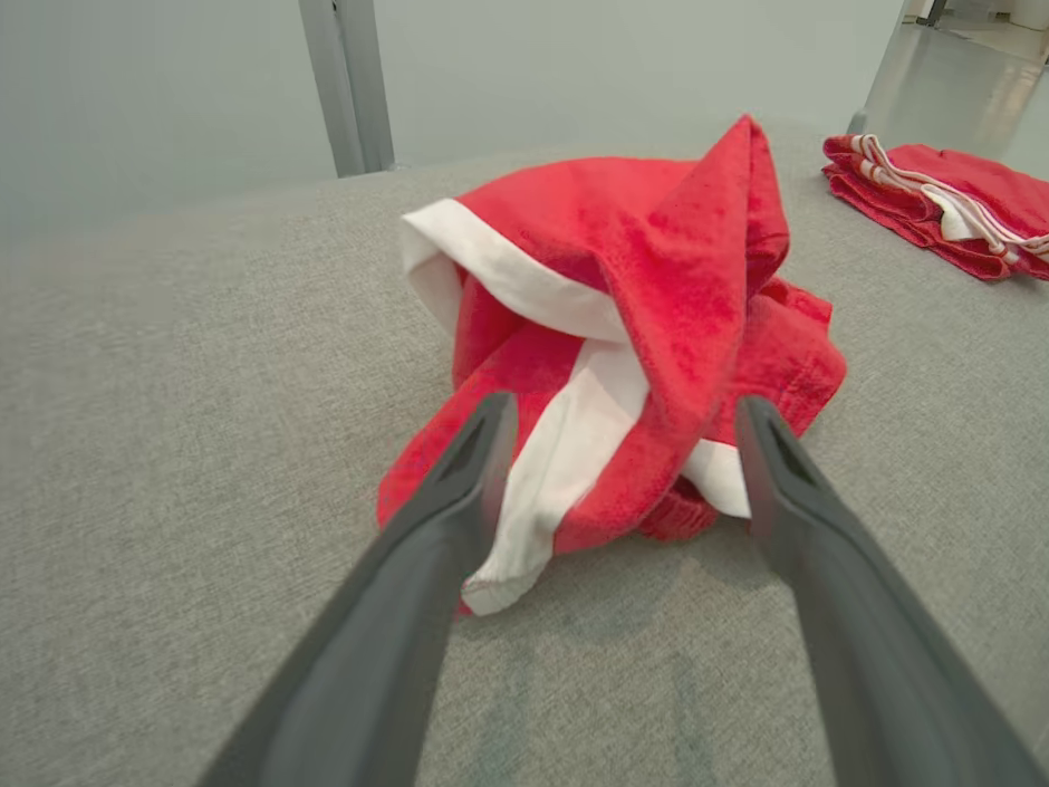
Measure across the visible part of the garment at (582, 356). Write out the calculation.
True size ≈ 12.4 cm
Endpoints: (514, 174), (651, 536)
Size in pixels = sqrt((651 - 514)^2 + (536 - 174)^2) = 387 px
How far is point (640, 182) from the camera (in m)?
0.17
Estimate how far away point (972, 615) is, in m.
0.20
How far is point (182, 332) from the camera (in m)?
0.23
